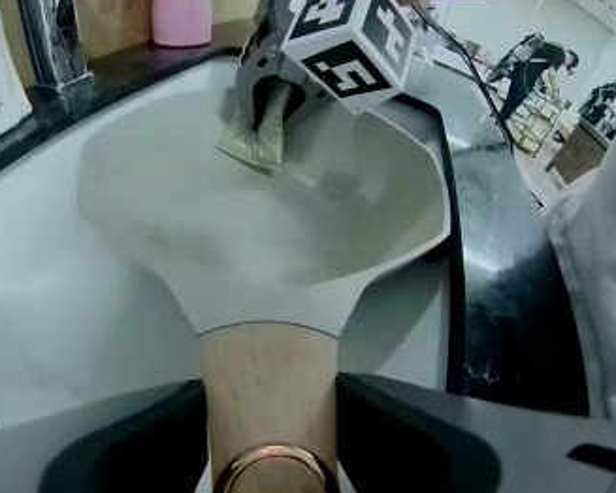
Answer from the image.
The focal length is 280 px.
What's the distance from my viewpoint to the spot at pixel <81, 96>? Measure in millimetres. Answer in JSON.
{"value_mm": 189}
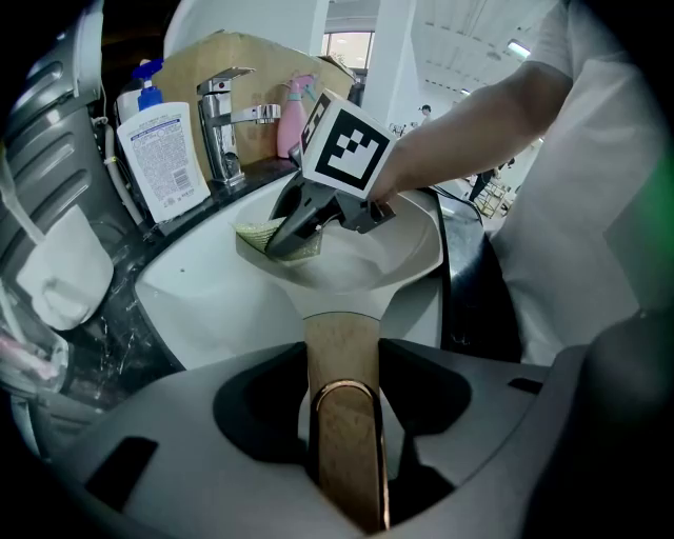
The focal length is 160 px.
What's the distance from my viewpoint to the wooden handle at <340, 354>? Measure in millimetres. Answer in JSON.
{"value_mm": 81}
